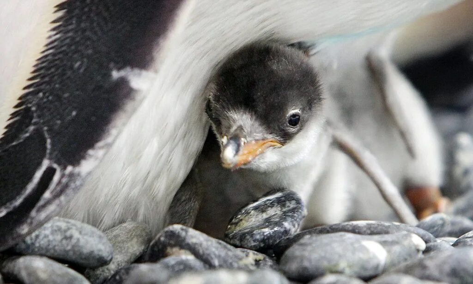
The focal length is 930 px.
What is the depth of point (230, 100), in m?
0.38
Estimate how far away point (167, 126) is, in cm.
37.9
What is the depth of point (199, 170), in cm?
43.6
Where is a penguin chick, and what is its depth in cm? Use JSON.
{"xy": [261, 134], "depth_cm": 38.1}
